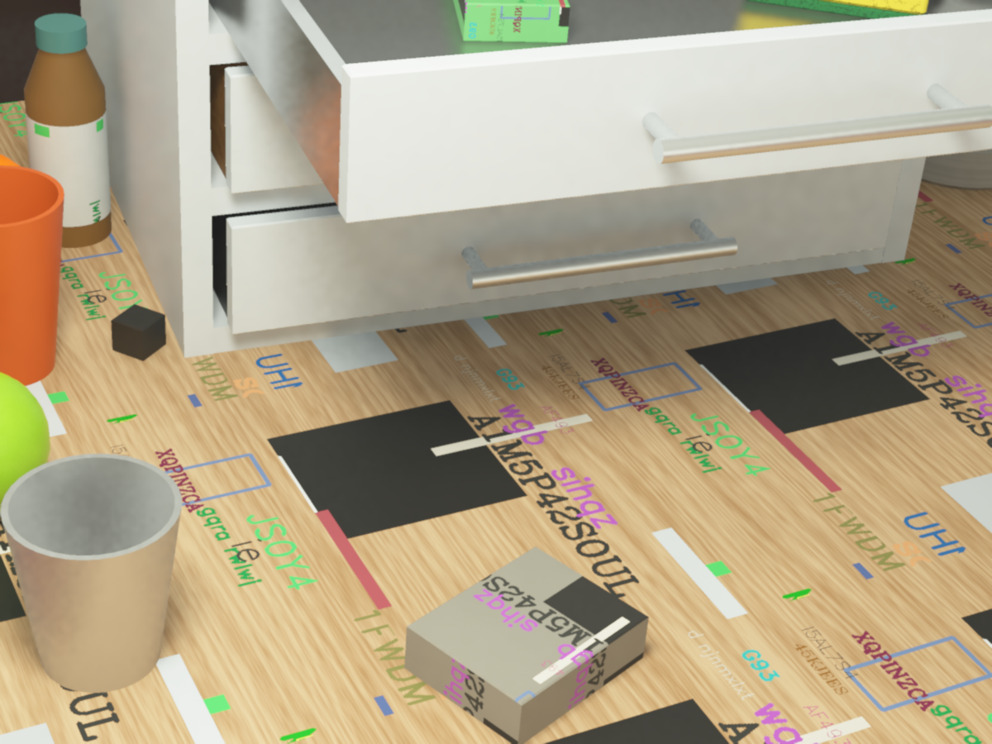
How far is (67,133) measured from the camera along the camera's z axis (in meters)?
1.123

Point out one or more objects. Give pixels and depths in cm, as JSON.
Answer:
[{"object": "cup", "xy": [98, 595], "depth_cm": 79.2}, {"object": "block", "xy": [138, 332], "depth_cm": 105.1}]

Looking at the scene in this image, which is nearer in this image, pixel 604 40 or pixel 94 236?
pixel 604 40

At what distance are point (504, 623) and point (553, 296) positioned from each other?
0.333m

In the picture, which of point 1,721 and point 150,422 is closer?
point 1,721

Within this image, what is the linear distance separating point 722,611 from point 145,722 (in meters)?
0.281

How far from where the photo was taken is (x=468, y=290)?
3.608 feet

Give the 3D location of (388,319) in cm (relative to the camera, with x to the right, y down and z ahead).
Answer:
(-6.3, -3.1, 110.5)

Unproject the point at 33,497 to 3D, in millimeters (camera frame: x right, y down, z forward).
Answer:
(-204, 55, 827)

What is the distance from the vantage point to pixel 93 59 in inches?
48.49

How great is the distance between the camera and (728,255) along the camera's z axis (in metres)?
1.111

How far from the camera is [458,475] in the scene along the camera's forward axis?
3.245ft

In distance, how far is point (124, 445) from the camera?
992 millimetres

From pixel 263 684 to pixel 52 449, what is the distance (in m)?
0.215

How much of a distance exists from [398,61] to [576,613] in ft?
0.867

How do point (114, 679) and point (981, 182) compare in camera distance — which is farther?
point (981, 182)

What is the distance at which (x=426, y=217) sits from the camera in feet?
3.485

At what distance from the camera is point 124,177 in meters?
1.178
